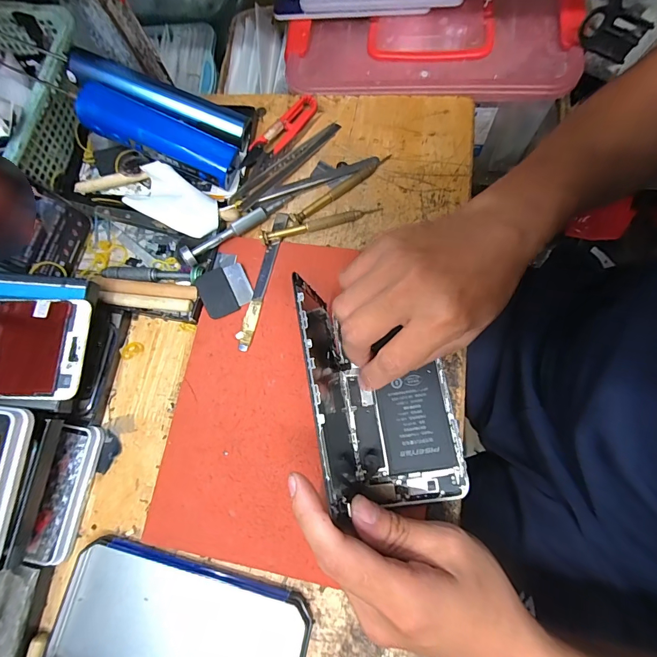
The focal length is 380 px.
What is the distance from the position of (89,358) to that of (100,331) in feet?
0.08

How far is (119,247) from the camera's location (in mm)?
350

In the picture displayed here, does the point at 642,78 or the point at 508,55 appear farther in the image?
the point at 508,55

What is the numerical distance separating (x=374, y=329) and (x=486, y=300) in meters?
0.07

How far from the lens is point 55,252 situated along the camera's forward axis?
32.9 cm

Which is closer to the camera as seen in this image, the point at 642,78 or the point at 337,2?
the point at 642,78

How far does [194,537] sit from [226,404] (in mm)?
97

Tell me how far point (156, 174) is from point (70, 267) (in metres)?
0.11

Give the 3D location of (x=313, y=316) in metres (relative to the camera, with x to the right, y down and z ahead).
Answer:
(-0.013, -0.010, 0.317)

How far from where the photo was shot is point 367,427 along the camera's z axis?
283mm

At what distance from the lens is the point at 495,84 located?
386 mm

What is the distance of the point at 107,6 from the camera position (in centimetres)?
28.9

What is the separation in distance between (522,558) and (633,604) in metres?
0.09

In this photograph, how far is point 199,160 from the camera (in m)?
0.33

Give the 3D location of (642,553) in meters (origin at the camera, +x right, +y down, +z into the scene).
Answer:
(0.254, 0.182, 0.305)

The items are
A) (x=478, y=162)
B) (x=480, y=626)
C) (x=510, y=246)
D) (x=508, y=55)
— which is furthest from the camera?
(x=478, y=162)

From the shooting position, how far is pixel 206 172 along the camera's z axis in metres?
0.33

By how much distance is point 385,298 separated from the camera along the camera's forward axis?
0.23 meters

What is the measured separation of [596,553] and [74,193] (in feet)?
1.89

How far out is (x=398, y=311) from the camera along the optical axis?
0.23 meters

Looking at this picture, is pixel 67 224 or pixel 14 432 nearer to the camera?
pixel 14 432

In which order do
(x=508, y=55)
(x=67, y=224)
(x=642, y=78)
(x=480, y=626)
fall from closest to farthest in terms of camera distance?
1. (x=480, y=626)
2. (x=642, y=78)
3. (x=67, y=224)
4. (x=508, y=55)

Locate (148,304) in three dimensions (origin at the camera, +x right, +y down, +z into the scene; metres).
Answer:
(-0.154, -0.021, 0.322)
